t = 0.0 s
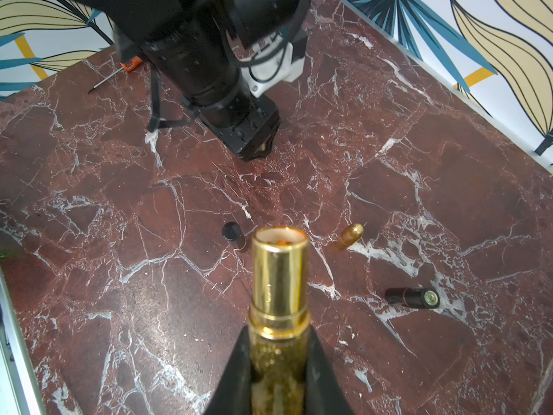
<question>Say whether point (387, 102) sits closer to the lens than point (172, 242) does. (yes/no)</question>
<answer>No.</answer>
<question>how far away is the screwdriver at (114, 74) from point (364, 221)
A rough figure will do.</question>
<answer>Point (364, 221) and the screwdriver at (114, 74) are 0.49m apart.</answer>
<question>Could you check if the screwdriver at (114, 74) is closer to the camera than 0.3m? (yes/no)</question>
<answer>No.</answer>
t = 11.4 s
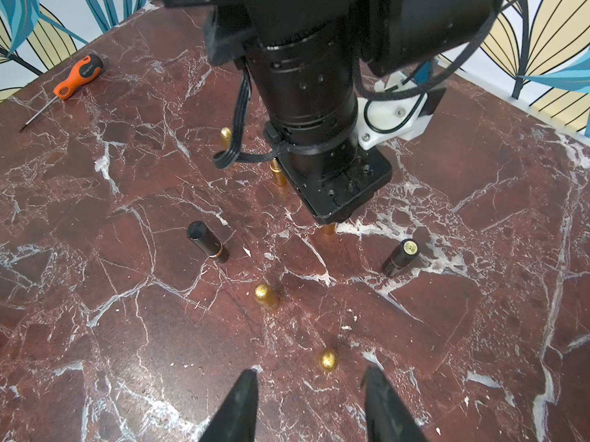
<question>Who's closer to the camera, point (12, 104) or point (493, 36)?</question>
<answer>Of point (493, 36) and point (12, 104), the one nearer the lens is point (493, 36).</answer>
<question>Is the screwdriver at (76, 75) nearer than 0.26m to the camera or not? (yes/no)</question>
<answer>No.</answer>
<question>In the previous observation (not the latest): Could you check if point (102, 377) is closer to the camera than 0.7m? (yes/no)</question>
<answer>Yes.</answer>
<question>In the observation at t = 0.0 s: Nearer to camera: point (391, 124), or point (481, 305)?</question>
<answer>Of point (391, 124) and point (481, 305), nearest the camera position is point (481, 305).</answer>
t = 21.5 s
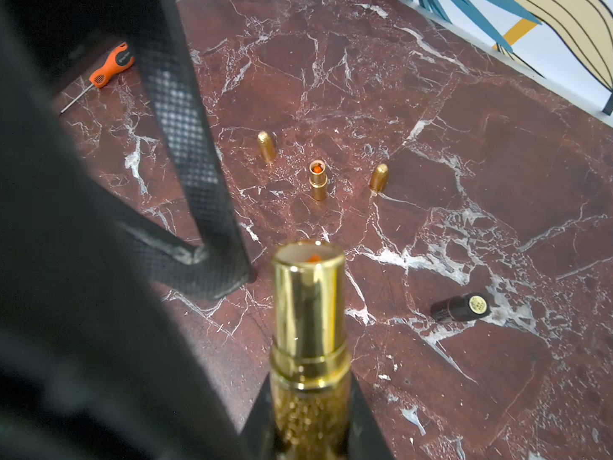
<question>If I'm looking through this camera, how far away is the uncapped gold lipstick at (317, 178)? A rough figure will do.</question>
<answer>From where the picture was taken, the uncapped gold lipstick at (317, 178) is about 0.30m away.</answer>
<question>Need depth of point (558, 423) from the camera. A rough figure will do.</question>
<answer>The range from the camera to point (558, 423) is 0.26m.</answer>
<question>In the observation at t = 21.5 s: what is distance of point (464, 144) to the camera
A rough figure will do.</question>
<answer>Looking through the camera, point (464, 144) is about 0.35m away.</answer>
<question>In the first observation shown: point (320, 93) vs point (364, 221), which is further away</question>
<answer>Looking at point (320, 93) and point (364, 221), the one further back is point (320, 93).</answer>
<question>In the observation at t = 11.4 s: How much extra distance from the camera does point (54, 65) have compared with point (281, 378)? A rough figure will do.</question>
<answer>How much farther point (54, 65) is than point (281, 378) from the camera: 0.26m.</answer>
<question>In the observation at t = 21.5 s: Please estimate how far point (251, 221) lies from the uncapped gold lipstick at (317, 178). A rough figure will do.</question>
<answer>Measured in 3D, the distance from point (251, 221) to the uncapped gold lipstick at (317, 178) is 0.10m.</answer>
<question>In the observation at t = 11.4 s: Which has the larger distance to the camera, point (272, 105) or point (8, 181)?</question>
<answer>Measured from the camera, the farther of point (272, 105) and point (8, 181) is point (8, 181).</answer>
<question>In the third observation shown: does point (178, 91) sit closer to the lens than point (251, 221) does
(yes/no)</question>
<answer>Yes.</answer>
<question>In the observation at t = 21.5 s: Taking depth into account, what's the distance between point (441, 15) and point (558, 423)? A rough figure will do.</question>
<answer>The distance from point (441, 15) to point (558, 423) is 0.52m.</answer>
